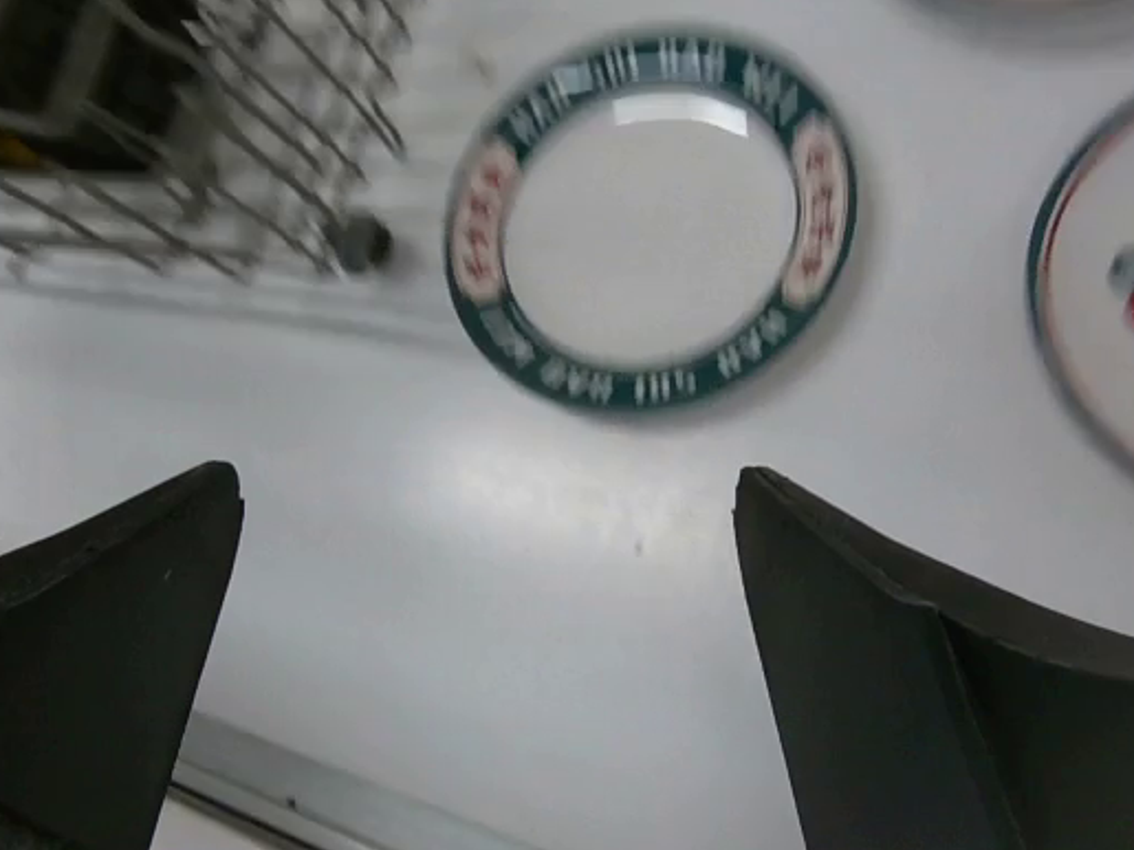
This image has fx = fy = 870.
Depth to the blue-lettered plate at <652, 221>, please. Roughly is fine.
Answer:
424mm
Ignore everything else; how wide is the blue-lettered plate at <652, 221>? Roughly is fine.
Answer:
198mm
